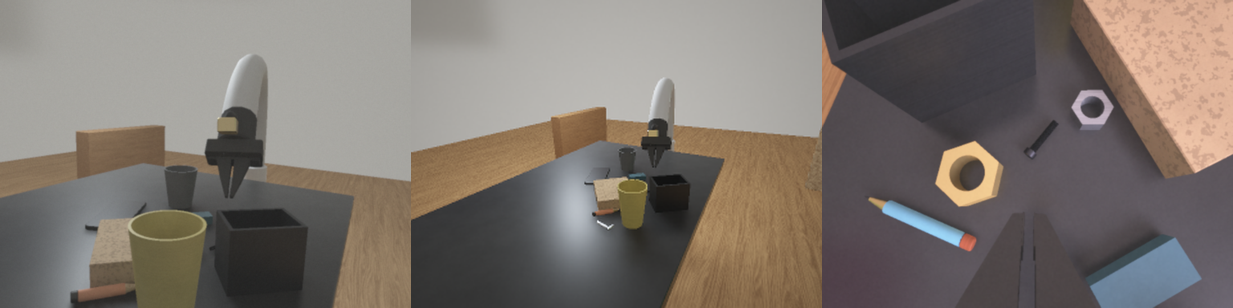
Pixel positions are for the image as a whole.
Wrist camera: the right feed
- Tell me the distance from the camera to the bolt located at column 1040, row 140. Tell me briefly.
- 176 millimetres from the camera.
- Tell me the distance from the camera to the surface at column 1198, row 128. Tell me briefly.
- 143 millimetres from the camera.
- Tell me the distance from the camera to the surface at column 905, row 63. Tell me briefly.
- 127 millimetres from the camera.
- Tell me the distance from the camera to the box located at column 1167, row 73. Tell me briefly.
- 151 millimetres from the camera.
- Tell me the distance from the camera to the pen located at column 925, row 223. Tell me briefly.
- 167 millimetres from the camera.
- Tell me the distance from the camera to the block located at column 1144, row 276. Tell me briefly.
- 147 millimetres from the camera.
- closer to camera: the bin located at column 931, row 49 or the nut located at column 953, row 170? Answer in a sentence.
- The bin is closer to the camera.
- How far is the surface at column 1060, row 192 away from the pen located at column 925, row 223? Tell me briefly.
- roughly 97 millimetres
